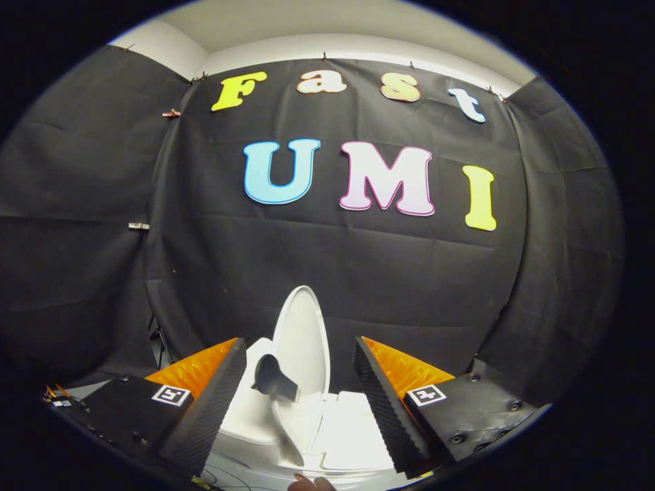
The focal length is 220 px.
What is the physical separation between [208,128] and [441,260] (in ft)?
4.138

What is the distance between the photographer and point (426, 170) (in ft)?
2.528

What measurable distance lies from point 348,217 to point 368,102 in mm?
645

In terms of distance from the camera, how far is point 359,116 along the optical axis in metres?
0.805

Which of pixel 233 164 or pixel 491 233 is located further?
pixel 233 164

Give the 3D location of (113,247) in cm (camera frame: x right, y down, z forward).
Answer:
(-90.4, -0.3, 62.4)

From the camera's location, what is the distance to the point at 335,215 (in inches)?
31.40

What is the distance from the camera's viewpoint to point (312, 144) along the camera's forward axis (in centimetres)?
81.3

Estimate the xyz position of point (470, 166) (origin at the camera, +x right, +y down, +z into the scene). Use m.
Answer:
(0.618, -0.391, 0.753)

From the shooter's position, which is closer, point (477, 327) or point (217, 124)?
point (477, 327)

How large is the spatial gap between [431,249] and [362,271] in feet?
0.904

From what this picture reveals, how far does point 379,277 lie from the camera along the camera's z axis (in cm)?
78.3

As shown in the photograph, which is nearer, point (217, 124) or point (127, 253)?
point (127, 253)

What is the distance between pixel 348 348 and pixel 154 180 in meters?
1.302

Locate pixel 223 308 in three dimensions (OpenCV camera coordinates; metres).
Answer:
(-0.442, 0.310, 0.848)

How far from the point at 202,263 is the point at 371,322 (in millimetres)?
749

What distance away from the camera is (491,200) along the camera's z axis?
0.738 meters

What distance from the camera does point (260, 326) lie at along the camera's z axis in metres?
0.837

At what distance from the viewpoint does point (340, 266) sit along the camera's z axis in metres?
0.797

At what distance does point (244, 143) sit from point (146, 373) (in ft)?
4.637

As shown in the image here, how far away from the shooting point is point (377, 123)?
798mm
